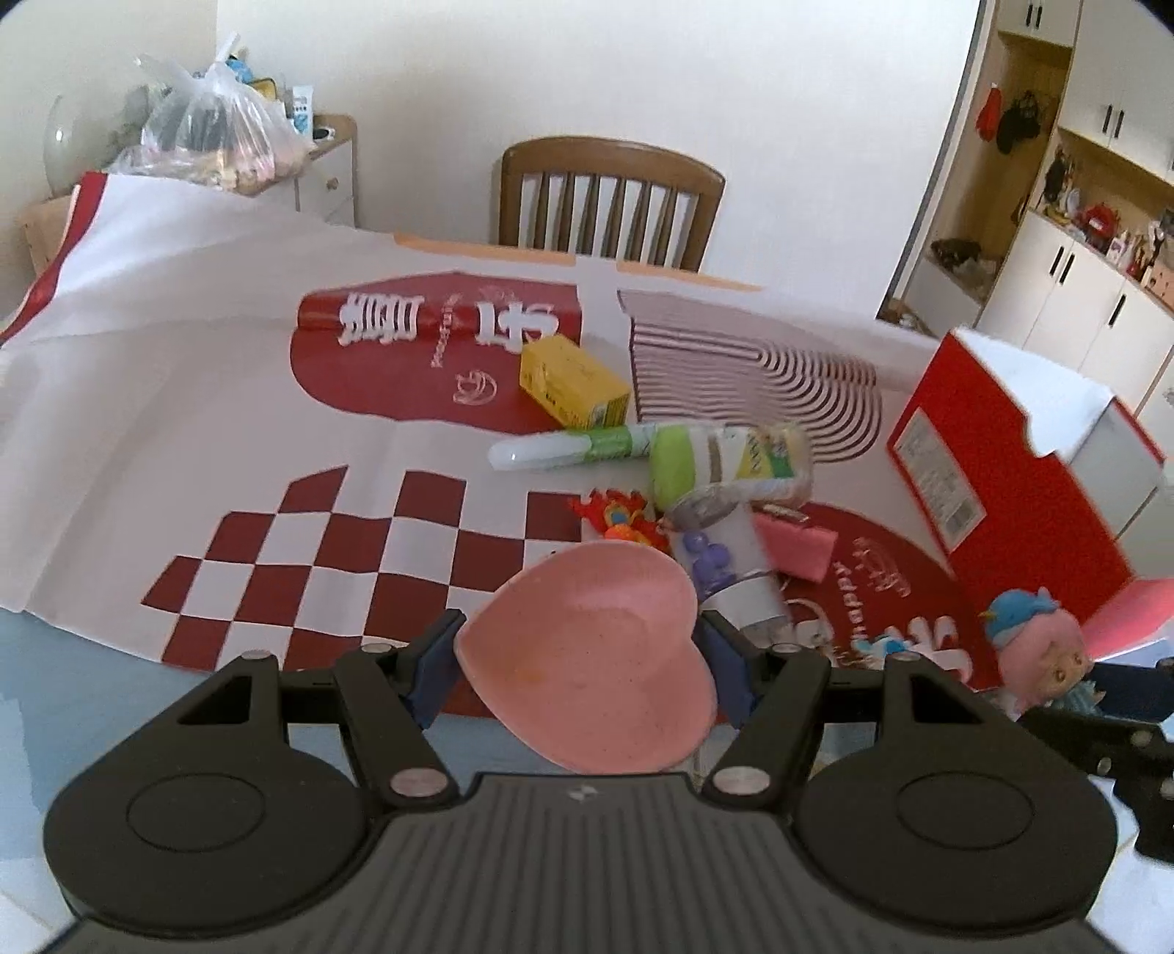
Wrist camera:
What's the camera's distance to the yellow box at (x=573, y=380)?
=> About 309 millimeters
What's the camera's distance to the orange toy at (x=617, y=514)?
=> About 263 millimeters
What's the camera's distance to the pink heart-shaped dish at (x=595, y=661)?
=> About 126 millimeters
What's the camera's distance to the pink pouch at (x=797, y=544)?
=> About 249 millimeters
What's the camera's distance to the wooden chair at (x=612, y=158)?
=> About 938 millimeters
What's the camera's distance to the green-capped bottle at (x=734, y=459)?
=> About 260 millimeters
